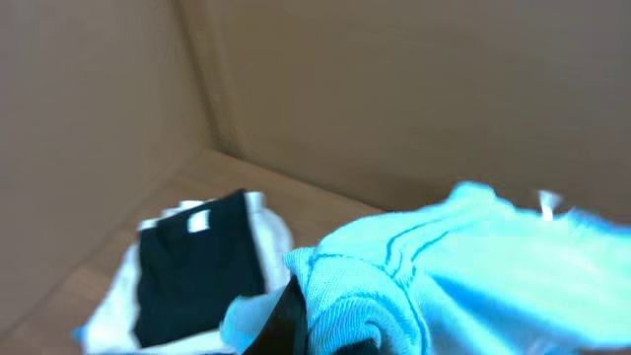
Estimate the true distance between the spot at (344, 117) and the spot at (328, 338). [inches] ~21.6 inches
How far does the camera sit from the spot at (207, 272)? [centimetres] ~48.4 centimetres
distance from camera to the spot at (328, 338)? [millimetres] ~61 millimetres
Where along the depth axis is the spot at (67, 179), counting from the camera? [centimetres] ~53.4 centimetres
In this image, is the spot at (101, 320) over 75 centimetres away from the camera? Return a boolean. False
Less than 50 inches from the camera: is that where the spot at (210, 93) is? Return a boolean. True
